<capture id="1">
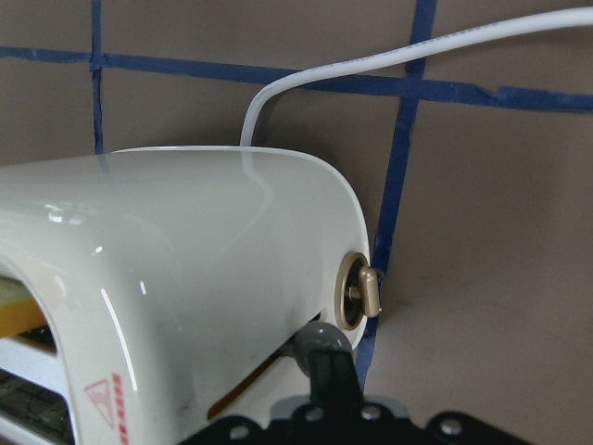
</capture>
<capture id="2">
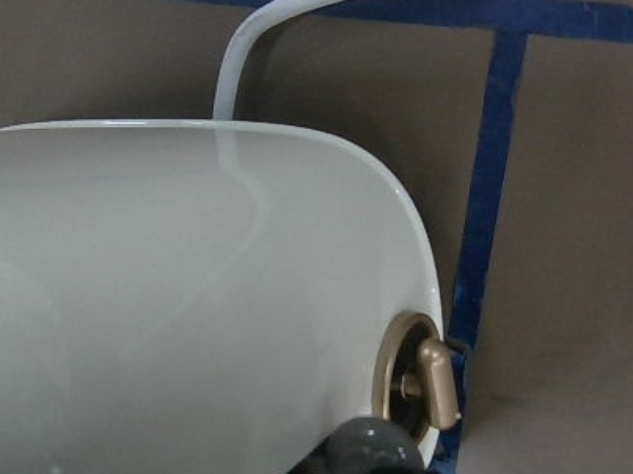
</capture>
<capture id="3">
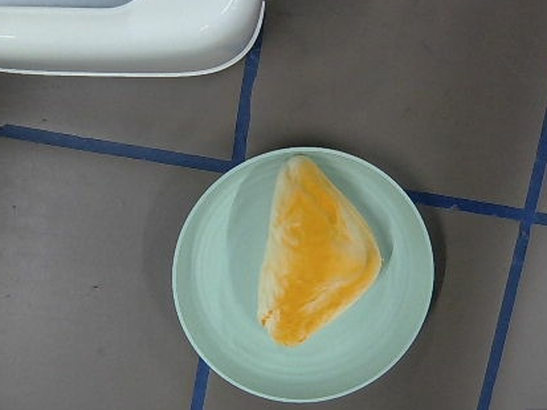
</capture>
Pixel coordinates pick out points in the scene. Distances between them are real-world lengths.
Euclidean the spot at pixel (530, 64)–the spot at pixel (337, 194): 0.184 m
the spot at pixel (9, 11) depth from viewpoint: 0.297 m
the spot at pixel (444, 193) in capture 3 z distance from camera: 0.482 m
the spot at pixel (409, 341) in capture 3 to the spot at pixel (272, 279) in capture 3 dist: 0.124 m
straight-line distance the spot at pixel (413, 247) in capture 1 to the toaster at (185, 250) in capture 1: 0.145 m
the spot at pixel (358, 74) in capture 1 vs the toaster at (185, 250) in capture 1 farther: The spot at pixel (358, 74) in capture 1
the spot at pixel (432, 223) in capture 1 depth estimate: 0.231 m
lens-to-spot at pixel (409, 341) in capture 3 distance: 0.478 m
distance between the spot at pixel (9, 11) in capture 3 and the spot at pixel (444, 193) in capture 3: 0.331 m
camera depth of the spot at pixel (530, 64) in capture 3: 0.469 m
